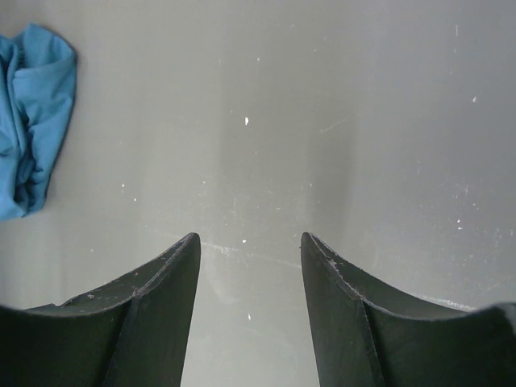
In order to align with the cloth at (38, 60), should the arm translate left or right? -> Left
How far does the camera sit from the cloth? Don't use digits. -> Thirty-four centimetres
